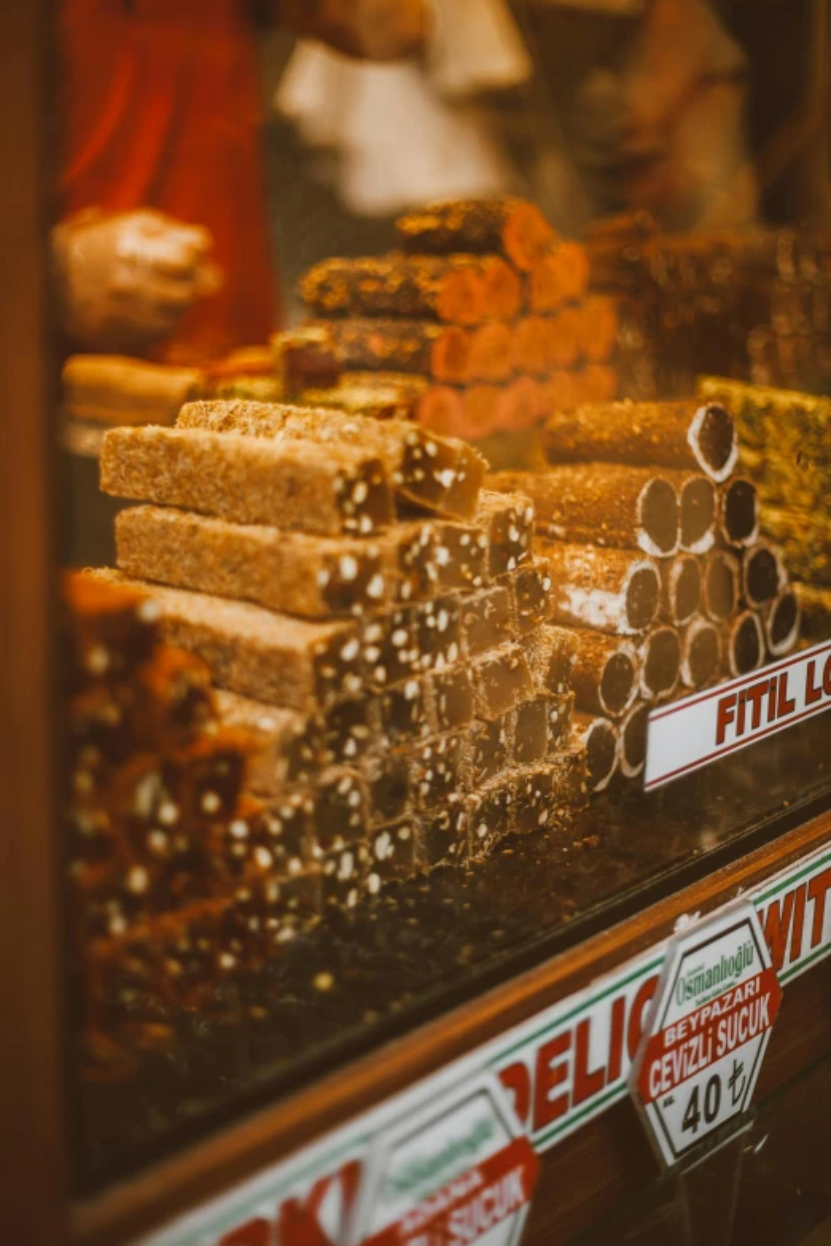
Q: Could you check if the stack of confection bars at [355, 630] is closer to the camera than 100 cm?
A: Yes.
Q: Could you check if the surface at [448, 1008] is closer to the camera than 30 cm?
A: No.
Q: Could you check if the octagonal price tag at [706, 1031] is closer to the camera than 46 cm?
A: No.
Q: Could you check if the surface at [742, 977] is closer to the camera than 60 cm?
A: No.
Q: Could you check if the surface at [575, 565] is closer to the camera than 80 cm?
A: No.
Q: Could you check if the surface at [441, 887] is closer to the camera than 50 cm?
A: No.
